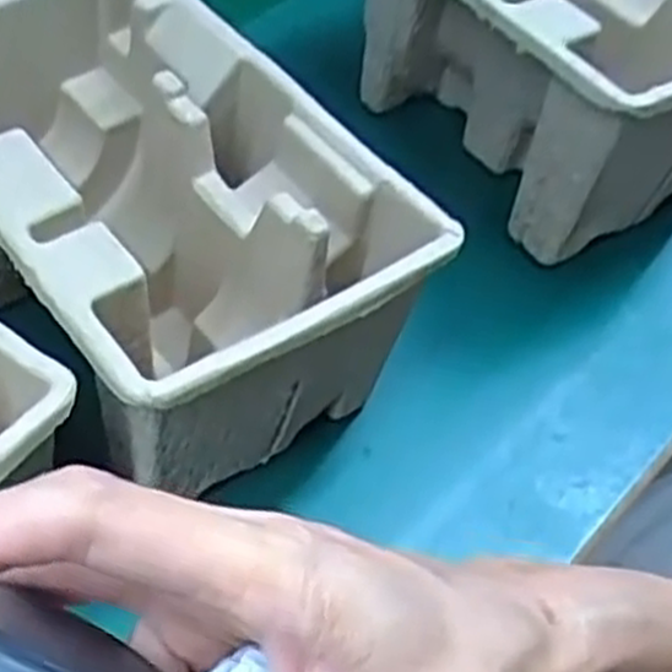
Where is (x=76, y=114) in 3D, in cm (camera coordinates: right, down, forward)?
(-12.4, -10.5, 46.7)

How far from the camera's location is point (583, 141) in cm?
46.6

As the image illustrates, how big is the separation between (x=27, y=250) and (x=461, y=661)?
0.701 feet

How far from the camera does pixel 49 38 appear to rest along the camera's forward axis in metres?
0.453

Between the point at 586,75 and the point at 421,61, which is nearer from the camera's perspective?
the point at 586,75

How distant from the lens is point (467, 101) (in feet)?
1.873

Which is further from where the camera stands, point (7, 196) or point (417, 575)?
point (7, 196)

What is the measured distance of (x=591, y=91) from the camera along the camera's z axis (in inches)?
17.55

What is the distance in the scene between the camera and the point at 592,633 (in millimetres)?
232

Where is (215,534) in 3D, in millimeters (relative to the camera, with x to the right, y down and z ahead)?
(-23, 38, 183)

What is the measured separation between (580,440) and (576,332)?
69mm

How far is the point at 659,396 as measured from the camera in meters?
0.491

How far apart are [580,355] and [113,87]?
0.852 ft

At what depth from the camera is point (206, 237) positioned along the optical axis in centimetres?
42.3

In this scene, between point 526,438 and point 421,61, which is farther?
point 421,61

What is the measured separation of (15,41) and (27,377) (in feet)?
0.668

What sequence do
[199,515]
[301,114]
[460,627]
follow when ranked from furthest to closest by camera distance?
[301,114], [460,627], [199,515]

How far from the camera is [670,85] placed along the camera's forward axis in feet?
1.457

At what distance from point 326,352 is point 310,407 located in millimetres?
46

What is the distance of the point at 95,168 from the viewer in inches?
18.49

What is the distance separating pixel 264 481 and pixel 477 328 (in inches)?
5.63

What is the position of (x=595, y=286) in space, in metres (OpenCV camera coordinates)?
(0.131, -0.024, 0.544)

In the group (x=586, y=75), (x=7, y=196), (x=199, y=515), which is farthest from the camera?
(x=586, y=75)
